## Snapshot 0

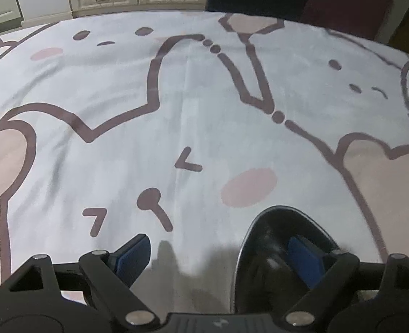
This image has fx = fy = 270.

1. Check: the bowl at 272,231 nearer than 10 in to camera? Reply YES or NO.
YES
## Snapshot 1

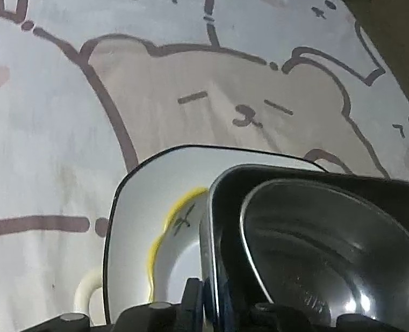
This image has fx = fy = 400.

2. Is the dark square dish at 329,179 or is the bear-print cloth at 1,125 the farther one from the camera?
bear-print cloth
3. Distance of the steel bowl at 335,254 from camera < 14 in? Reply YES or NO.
YES
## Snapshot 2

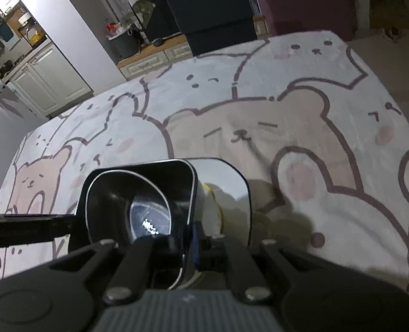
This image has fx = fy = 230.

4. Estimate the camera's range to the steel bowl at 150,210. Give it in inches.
7.6
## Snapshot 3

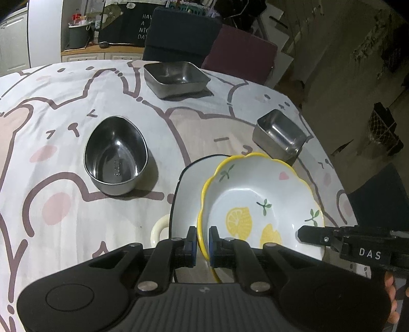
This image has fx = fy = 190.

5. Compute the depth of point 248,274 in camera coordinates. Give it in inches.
2.6
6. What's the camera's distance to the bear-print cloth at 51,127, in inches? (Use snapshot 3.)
9.6
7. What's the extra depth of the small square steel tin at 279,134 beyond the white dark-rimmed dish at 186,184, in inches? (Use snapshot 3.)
9.8
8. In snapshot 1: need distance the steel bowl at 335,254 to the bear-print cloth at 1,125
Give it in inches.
10.6
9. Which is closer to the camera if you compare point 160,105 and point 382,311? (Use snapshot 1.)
point 382,311
